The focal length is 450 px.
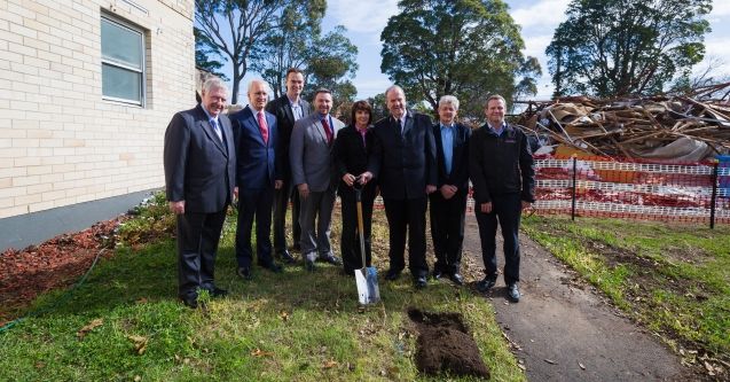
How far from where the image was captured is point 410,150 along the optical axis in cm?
450

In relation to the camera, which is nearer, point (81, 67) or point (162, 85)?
point (81, 67)

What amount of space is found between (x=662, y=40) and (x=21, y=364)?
4116 cm

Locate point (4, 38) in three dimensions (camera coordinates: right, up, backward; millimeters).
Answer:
(-4082, 1723, -5105)

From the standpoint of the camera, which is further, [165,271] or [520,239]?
[520,239]

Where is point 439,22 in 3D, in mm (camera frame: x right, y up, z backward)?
(5207, 11776, -31562)

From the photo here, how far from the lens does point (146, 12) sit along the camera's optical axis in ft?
25.5

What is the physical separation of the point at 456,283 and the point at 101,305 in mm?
3416

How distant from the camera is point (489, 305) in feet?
14.3

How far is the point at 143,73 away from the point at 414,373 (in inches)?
280

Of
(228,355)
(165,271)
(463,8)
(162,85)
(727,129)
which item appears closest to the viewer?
(228,355)

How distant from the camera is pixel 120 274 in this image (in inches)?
187

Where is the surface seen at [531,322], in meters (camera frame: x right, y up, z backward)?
(1.52, -1.20, -4.12)

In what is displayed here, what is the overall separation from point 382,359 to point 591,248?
14.9ft

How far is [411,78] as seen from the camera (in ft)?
108

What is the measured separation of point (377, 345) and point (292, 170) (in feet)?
6.94

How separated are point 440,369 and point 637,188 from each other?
8.22 meters

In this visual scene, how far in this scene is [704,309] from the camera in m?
4.46

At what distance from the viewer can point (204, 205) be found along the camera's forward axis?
154 inches

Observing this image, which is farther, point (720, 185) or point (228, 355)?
point (720, 185)

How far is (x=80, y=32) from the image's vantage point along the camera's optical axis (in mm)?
6250

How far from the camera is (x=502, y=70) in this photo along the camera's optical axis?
30.9 m

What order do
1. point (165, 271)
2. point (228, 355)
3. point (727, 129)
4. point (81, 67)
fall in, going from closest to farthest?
point (228, 355), point (165, 271), point (81, 67), point (727, 129)
